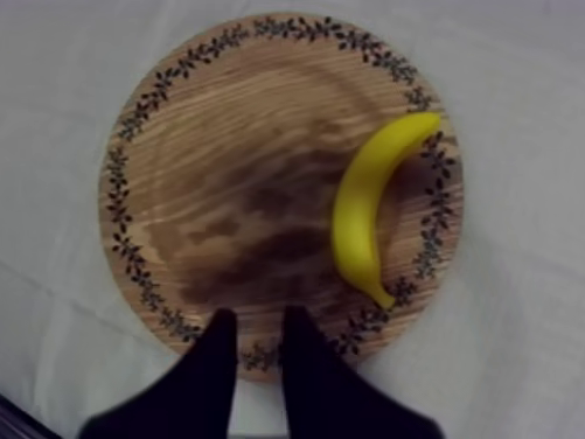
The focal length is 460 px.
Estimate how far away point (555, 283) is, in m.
0.313
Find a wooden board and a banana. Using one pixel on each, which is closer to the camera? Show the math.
Wooden board: pixel (210, 164), depth: about 37.3 cm
Banana: pixel (371, 204), depth: about 31.5 cm
Compare the depths: 31.5 < 37.3
Closer: banana
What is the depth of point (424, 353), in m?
0.329
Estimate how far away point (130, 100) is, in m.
0.386
